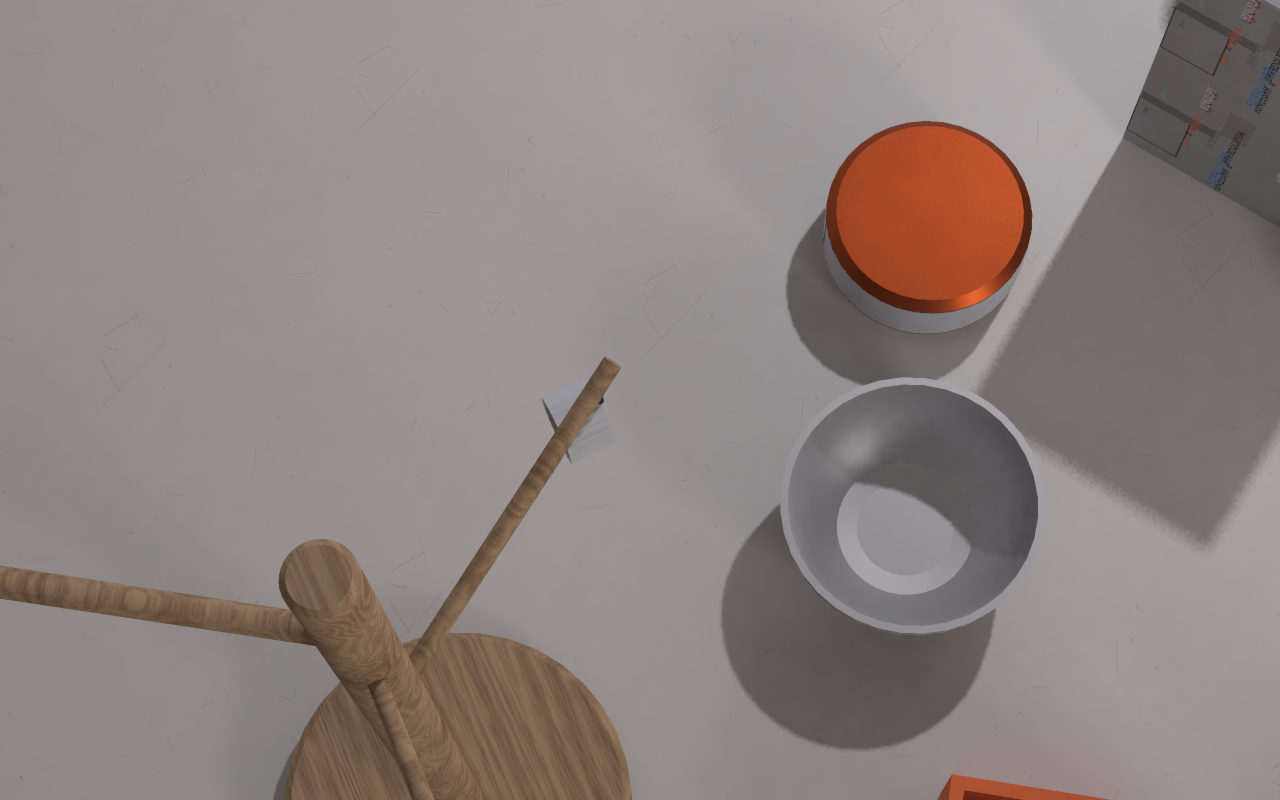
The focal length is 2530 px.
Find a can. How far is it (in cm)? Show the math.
Position in the image: (926, 227)
Endpoints: (900, 330), (952, 124)
Size in the image = sqrt((952 - 900)^2 + (330 - 124)^2) = 212 px
Real size ≈ 8.9 cm
Depth = focal length * real size / size in the image = 2530 * 8.9 / 212 = 106.2 cm
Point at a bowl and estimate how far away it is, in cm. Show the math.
Position in the image: (912, 506)
Endpoints: (854, 389), (971, 621)
Size in the image = sqrt((971 - 854)^2 + (621 - 389)^2) = 260 px
Real size ≈ 10.3 cm
Depth = focal length * real size / size in the image = 2530 * 10.3 / 260 = 100.2 cm
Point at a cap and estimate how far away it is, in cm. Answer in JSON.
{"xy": [591, 430], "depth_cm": 78.5}
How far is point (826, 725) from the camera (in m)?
1.013
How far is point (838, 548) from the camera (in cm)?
102.9
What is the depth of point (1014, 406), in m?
1.051
